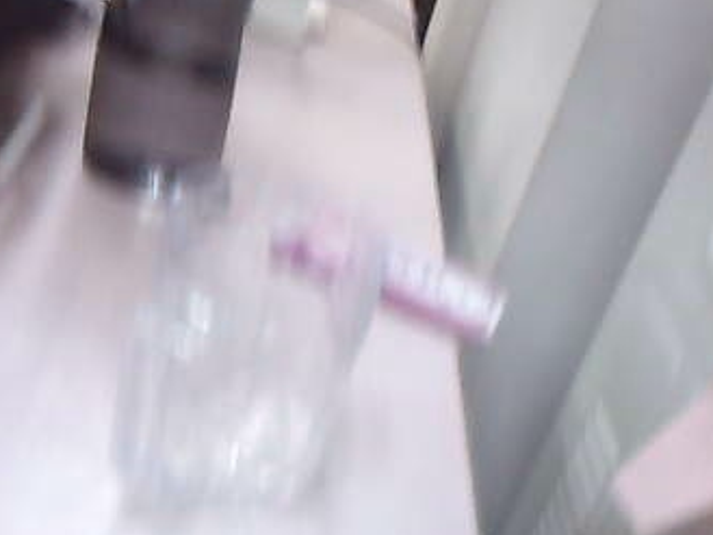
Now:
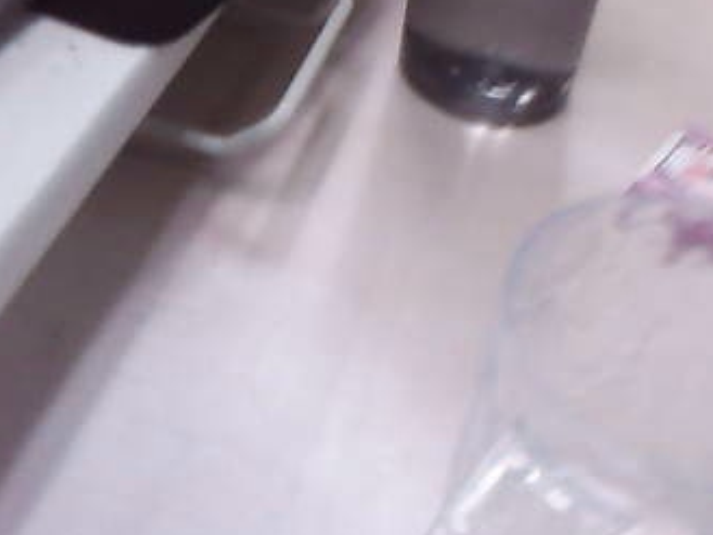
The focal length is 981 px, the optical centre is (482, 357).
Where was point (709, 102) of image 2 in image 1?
[320, 196]
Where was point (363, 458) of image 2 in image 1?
[76, 389]
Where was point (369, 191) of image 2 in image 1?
[66, 240]
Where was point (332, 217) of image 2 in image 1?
[38, 255]
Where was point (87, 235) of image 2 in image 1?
out of view
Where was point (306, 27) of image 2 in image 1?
[5, 138]
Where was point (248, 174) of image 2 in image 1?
out of view
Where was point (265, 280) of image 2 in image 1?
out of view
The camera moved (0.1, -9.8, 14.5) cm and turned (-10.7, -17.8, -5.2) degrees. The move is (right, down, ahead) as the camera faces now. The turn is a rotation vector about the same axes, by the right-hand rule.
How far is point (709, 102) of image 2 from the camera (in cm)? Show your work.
Match in image 1: (320, 196)
Lens distortion: small
Without the rotation = (320, 196) rotated by (10.7, 17.8, 5.2) degrees = (652, -2)
Shift in y = -2 - 102 = -104 px
Pixels from centre = -2 - 357 = -359 px
Depth = (focal length * move down - pixels from centre * move ahead) / shift = (981 * (-9.8) - (-359) * 14.5) / (-104) = (-9613.8 - (-5205.5)) / (-104) = -4408.3 / (-104) = 42.4 cm
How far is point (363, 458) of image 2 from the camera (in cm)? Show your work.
Match in image 1: (76, 389)
Lens distortion: small
Without the rotation = (76, 389) rotated by (10.7, 17.8, 5.2) degrees = (406, 186)
Shift in y = 186 - 458 = -272 px
Pixels from centre = 186 - 357 = -171 px
Depth = (focal length * move down - pixels from centre * move ahead) / shift = (981 * (-9.8) - (-171) * 14.5) / (-272) = (-9613.8 - (-2479.5)) / (-272) = -7134.3 / (-272) = 26.2 cm
